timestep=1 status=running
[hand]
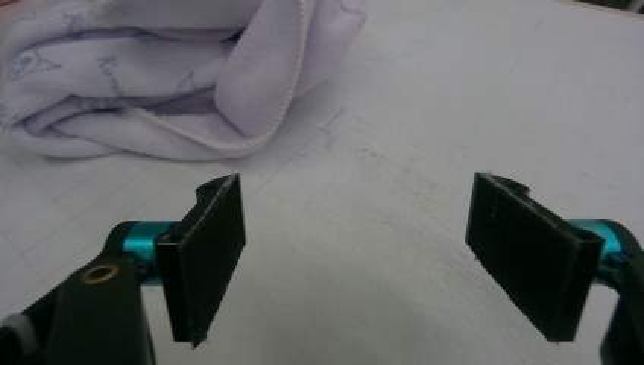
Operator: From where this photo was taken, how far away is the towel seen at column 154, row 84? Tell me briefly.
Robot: Roughly 17.2 cm.
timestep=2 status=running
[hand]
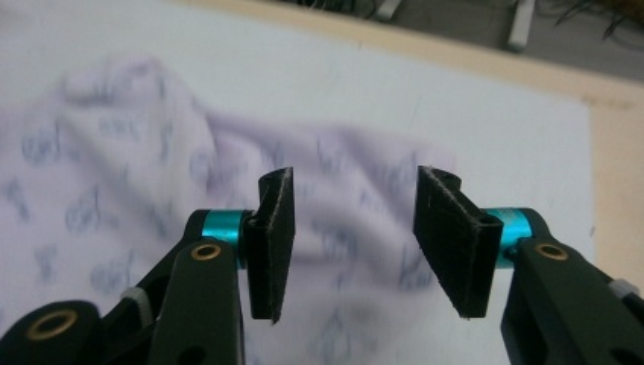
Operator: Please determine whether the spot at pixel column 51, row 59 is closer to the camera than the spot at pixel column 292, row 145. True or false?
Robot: false
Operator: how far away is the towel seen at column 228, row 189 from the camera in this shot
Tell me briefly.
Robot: Close to 21.4 cm.
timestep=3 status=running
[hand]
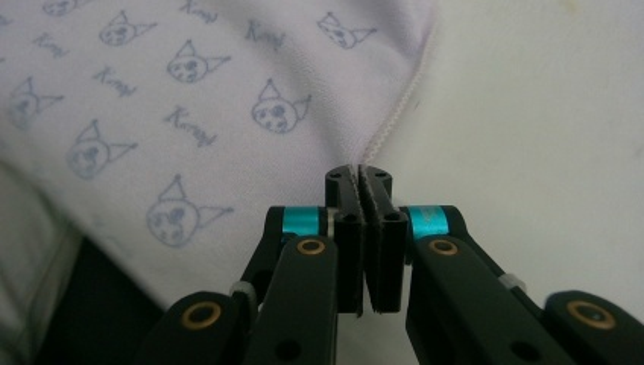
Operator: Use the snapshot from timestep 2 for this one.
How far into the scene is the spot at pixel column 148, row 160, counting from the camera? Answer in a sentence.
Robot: I'd say 22.9 cm.
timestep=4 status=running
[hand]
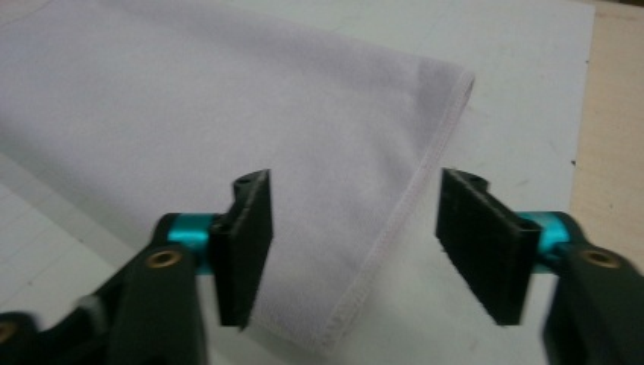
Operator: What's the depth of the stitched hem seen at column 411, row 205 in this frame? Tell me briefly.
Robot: Looks like 16.7 cm.
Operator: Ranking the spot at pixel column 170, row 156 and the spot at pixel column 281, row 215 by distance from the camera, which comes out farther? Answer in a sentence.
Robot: The spot at pixel column 170, row 156 is the farther one.
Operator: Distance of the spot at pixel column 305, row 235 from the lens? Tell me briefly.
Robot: About 15.7 cm from the camera.
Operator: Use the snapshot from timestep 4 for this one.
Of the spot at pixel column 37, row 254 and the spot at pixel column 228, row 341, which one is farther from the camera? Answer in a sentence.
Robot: The spot at pixel column 37, row 254 is more distant.
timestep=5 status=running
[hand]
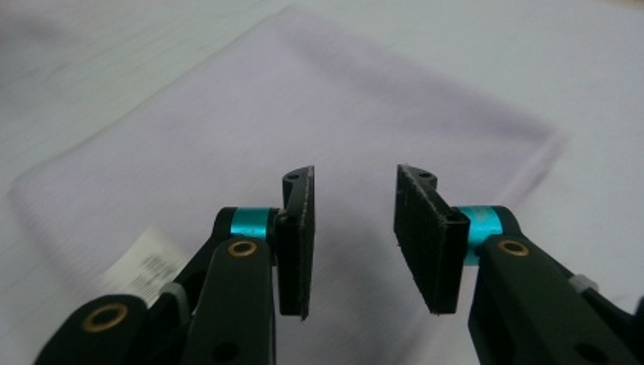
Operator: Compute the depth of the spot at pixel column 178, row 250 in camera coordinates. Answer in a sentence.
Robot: The spot at pixel column 178, row 250 sits about 15.4 cm away.
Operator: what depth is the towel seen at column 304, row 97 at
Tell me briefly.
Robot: Looks like 21.7 cm.
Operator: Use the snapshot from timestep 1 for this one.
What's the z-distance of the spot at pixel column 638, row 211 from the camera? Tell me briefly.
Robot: Depth: 15.6 cm.
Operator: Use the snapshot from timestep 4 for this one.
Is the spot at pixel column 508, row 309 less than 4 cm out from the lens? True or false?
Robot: false
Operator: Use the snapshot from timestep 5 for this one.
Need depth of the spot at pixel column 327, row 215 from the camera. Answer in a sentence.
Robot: It's 16.4 cm away.
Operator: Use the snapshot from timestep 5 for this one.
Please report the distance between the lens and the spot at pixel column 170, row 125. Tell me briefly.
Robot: Close to 20.4 cm.
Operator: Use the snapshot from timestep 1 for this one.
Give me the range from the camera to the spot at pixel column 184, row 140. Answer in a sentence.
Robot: It's about 18.0 cm away.
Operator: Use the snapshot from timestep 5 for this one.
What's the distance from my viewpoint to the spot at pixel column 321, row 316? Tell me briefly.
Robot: About 13.6 cm.
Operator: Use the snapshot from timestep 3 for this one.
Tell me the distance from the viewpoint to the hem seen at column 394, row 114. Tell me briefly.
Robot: Close to 11.8 cm.
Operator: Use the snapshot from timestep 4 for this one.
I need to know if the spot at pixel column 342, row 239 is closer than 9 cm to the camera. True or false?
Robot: false
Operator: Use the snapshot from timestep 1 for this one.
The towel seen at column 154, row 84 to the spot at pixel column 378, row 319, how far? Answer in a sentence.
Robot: It comes to 15.7 cm.
